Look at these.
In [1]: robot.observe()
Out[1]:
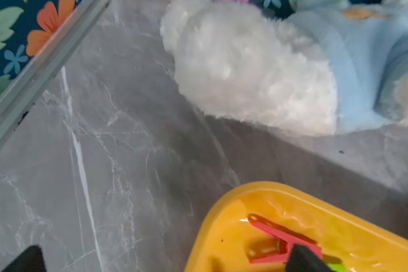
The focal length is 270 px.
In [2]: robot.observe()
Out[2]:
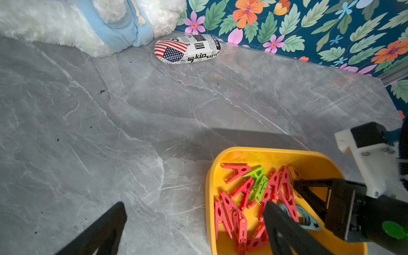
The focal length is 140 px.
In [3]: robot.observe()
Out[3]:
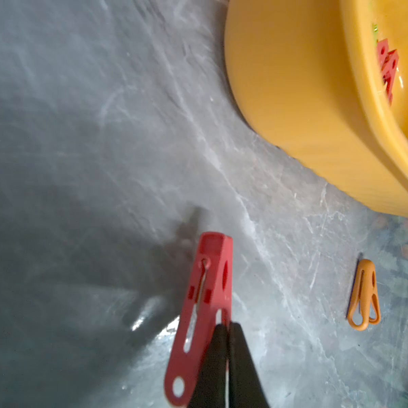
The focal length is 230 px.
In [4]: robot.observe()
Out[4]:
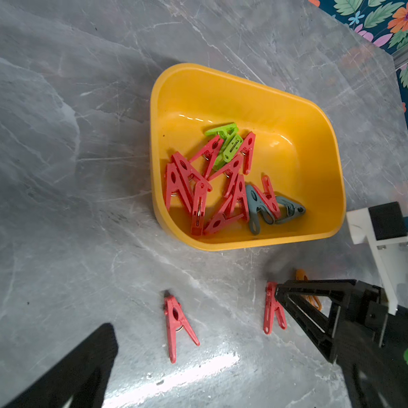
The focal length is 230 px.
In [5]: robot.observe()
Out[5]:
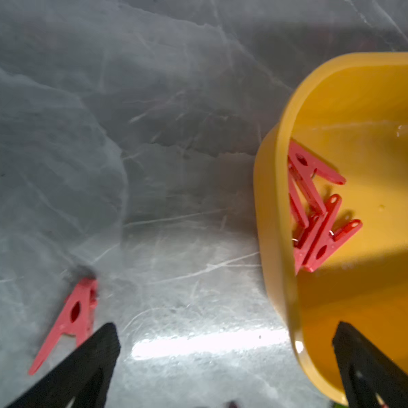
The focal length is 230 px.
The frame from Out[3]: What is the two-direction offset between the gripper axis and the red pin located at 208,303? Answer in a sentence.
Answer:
Aiming the tool tip at the red pin located at 208,303 without moving forward requires 8 millimetres left and 21 millimetres up.
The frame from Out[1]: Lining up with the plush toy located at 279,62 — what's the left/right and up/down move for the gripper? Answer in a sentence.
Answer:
To center the plush toy located at 279,62 on the tool axis, the gripper moves 71 millimetres right and 31 millimetres up.
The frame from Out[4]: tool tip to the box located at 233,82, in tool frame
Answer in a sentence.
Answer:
In the tool frame, the box located at 233,82 is offset from the fingertips by 2 millimetres right, 88 millimetres up and 203 millimetres forward.
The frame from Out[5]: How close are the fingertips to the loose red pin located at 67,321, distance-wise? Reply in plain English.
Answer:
Distance from the fingertips to the loose red pin located at 67,321: 101 millimetres.
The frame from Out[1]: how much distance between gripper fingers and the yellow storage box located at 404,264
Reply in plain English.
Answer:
Straight-line range from the fingertips to the yellow storage box located at 404,264: 194 millimetres.
